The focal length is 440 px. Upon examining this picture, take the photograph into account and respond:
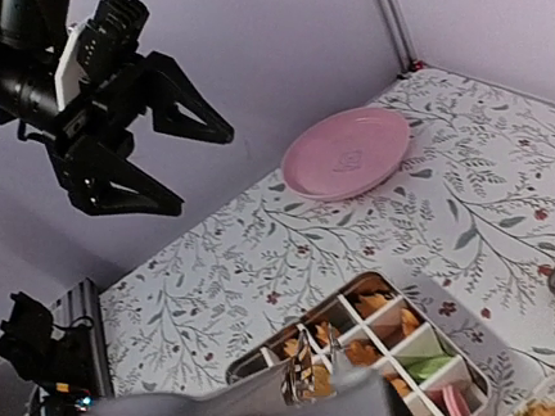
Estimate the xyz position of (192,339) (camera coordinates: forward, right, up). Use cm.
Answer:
(52.5, -10.7, -16.5)

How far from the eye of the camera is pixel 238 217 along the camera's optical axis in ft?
2.18

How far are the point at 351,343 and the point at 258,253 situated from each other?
23.7 cm

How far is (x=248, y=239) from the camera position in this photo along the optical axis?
620mm

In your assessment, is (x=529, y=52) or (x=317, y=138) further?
(x=317, y=138)

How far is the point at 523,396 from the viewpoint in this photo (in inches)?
11.94

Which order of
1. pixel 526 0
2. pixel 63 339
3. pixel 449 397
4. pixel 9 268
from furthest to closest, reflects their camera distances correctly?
pixel 9 268 → pixel 63 339 → pixel 526 0 → pixel 449 397

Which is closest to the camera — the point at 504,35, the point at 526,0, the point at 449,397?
the point at 449,397

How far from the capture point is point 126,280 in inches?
26.76

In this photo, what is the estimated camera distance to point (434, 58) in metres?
0.73

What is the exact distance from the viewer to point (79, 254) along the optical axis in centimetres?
71.5

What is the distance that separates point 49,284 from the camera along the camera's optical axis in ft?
2.35

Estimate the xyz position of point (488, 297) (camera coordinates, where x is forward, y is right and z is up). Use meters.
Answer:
(0.386, 0.203, -0.090)

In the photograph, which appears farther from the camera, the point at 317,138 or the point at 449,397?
the point at 317,138

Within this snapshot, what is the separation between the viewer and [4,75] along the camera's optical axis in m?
0.29

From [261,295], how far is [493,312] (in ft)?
0.90

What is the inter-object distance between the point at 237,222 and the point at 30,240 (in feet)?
1.19

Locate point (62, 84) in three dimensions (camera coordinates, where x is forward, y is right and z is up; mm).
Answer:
(255, -142, 78)

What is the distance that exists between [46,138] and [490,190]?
1.503 feet

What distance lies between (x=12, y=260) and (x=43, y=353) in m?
0.27

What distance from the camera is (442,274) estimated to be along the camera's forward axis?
1.412 feet

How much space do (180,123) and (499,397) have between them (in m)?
0.35

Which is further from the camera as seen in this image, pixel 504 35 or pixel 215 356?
pixel 504 35
